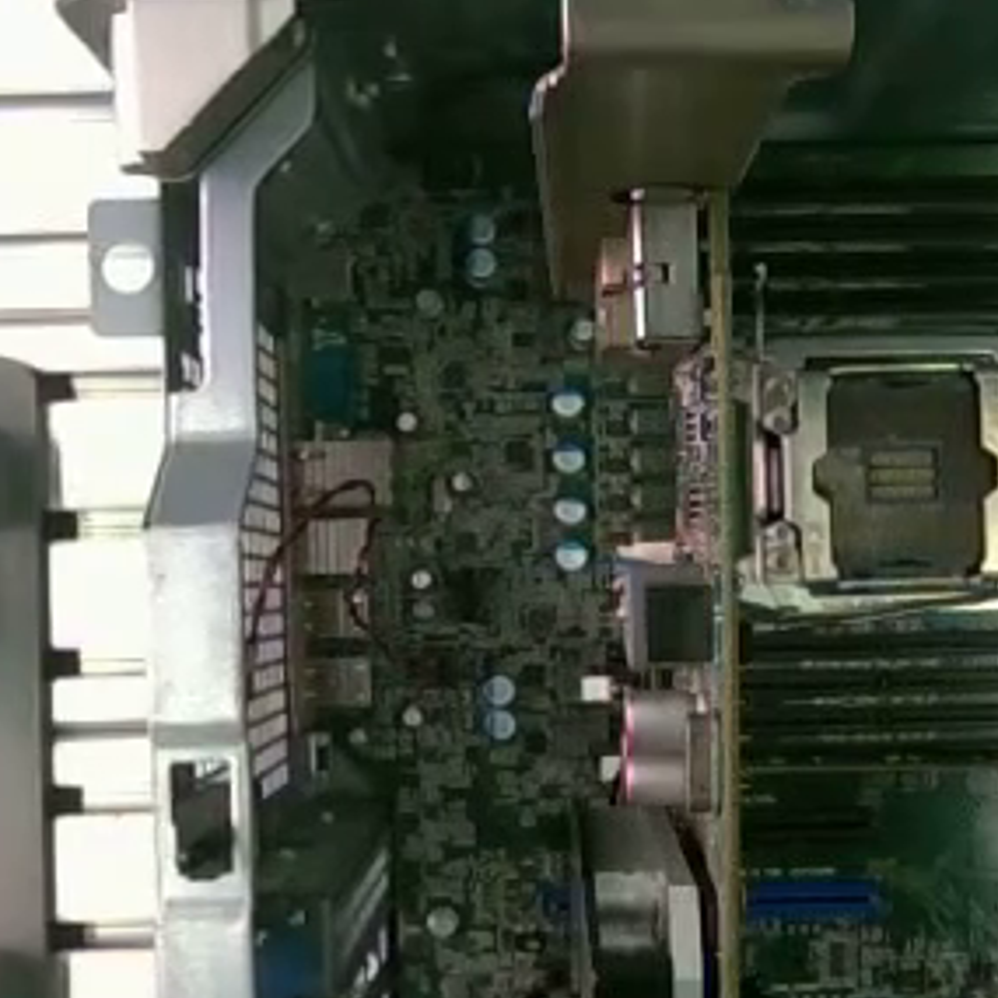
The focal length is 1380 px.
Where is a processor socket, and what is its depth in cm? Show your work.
Pixel: (908, 456)
Endpoints: (910, 349), (914, 594)
Span in pixels = √((914 - 910)² + (594 - 349)²) = 245 px
Actual span ≈ 6.7 cm
Depth = focal length · actual span / span in pixels = 1380 · 6.7 / 245 = 37.7 cm
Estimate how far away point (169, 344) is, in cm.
24.4
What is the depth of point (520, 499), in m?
0.379
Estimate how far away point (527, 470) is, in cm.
37.8
